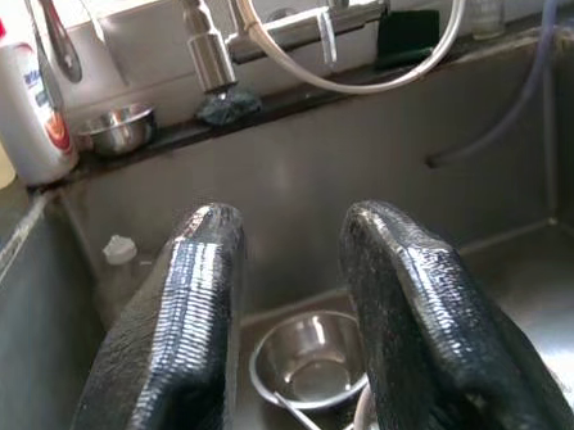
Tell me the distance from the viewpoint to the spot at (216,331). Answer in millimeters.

63mm

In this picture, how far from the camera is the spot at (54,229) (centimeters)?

46.2cm

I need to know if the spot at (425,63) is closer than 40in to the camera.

yes

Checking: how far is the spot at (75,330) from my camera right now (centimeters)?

43.8cm

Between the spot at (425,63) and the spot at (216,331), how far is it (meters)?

0.503m

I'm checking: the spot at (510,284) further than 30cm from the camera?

yes

